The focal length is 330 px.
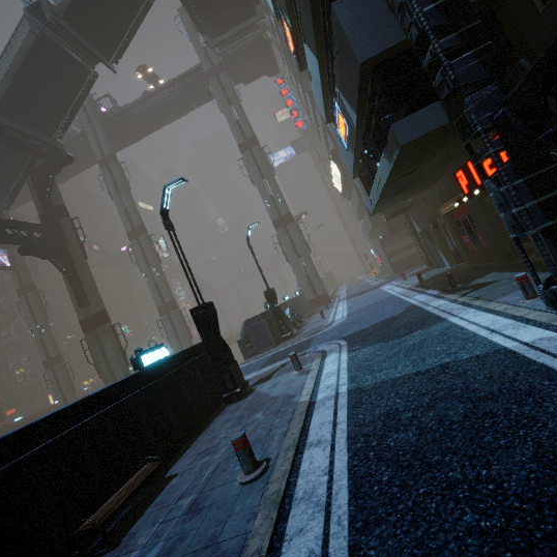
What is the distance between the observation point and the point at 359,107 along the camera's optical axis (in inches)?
342

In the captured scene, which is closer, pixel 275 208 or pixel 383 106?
pixel 383 106

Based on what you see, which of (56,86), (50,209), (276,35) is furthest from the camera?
(276,35)

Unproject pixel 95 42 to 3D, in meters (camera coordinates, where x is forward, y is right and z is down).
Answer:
(22.74, -12.50, -16.22)

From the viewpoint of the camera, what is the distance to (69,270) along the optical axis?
2585cm

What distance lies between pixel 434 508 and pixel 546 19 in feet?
26.0

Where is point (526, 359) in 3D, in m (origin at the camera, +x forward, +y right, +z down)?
(4.51, 3.47, 1.13)

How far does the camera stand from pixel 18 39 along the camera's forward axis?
21.0m

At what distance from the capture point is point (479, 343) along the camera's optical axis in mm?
5822

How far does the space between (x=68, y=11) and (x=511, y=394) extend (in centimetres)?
2884

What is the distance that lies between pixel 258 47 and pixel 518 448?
139 ft

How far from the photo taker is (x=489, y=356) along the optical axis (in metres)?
5.14

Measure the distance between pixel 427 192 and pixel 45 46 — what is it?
990 inches

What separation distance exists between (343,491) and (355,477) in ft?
0.71

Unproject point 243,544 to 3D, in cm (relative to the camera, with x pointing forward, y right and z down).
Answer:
(360, -35, 276)

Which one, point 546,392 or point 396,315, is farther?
point 396,315

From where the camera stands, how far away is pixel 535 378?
397cm

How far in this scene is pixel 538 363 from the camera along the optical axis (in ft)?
13.9

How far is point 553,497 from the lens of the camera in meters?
2.42

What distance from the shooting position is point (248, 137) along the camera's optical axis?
34.5 m

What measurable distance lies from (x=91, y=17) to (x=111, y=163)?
18.0 metres

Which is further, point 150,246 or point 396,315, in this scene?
point 150,246

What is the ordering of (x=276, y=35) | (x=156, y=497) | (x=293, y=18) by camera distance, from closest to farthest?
(x=156, y=497), (x=293, y=18), (x=276, y=35)
